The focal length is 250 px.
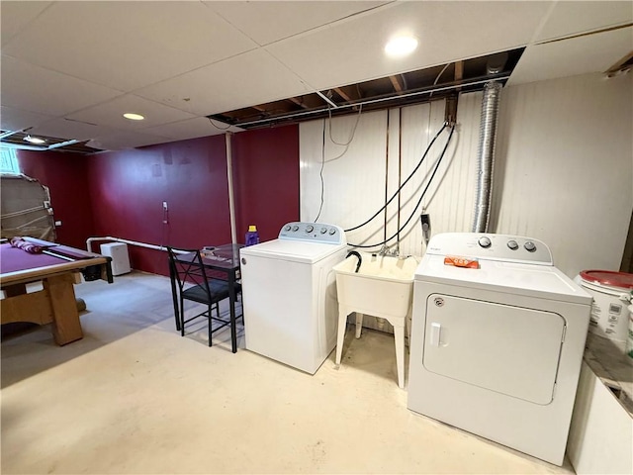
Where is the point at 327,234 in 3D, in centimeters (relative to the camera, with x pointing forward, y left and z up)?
(238, -11, 3)

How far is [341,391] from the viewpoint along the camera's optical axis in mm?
1848

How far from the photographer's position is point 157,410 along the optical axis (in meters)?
1.70

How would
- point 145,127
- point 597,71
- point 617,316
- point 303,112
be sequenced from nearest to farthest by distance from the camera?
point 617,316, point 597,71, point 303,112, point 145,127

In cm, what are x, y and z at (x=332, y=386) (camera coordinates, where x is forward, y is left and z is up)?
(190, -12, -111)

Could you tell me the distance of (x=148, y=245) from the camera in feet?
14.4

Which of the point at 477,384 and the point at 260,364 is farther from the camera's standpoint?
the point at 260,364

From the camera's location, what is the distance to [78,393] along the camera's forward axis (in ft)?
6.08

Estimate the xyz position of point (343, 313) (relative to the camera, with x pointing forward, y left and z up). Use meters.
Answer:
(2.02, -0.22, -0.60)

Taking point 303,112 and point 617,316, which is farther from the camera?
point 303,112

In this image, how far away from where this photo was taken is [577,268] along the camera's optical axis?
180cm

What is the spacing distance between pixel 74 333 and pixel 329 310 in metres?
2.55

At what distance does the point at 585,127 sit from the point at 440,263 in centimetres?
132

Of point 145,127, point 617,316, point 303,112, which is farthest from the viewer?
point 145,127

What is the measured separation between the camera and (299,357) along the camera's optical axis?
6.68 ft

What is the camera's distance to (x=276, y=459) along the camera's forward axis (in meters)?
1.37

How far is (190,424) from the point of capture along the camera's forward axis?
5.23 ft

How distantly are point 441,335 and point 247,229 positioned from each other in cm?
255

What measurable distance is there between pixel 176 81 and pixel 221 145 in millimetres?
1549

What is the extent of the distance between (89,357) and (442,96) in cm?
372

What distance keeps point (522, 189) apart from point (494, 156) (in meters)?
0.34

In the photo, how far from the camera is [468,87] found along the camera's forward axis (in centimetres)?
190

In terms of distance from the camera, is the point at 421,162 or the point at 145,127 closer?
the point at 421,162
